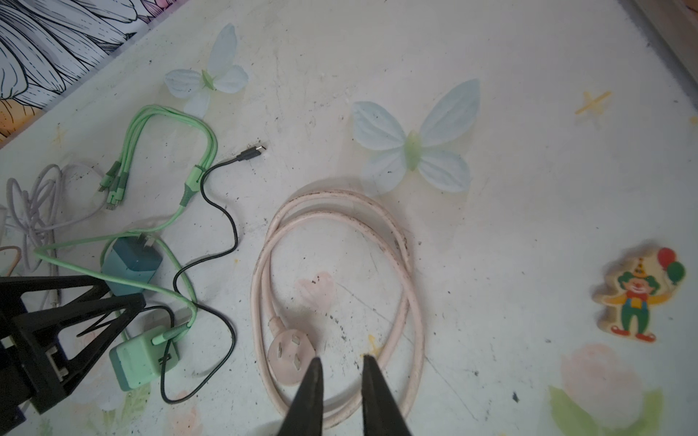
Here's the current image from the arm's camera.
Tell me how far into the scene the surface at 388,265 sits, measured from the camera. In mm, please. 197 millimeters from the camera.
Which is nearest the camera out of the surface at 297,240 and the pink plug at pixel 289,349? Closer: the pink plug at pixel 289,349
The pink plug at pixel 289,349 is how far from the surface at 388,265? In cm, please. Looks like 9.7 centimeters.
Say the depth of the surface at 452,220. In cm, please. 18.8 centimeters, roughly.
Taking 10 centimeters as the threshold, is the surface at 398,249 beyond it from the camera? Yes
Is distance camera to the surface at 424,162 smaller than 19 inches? Yes
